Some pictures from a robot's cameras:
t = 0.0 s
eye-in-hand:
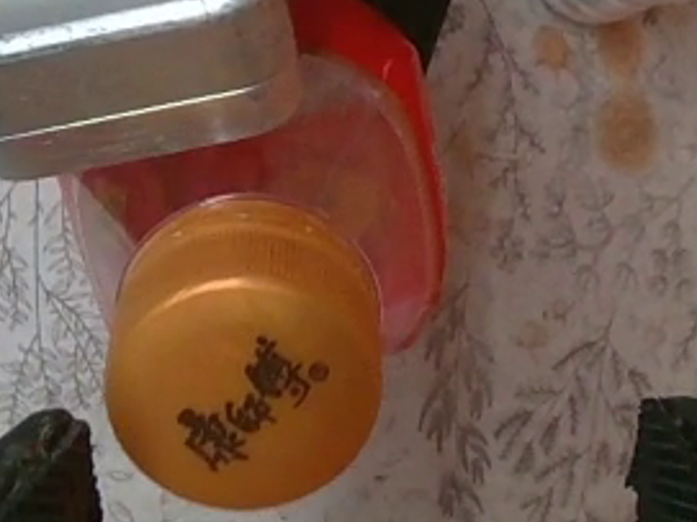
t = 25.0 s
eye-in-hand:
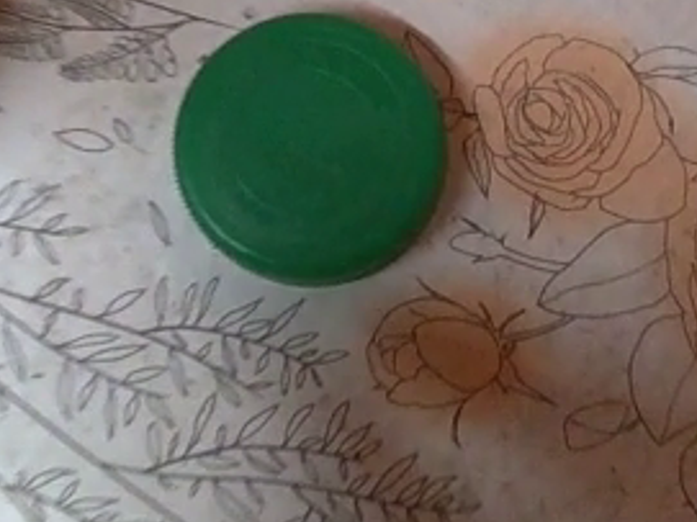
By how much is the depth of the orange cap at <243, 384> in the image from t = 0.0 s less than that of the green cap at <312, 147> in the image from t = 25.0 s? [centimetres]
4.3cm
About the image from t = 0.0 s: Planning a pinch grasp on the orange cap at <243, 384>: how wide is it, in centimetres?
2.8cm
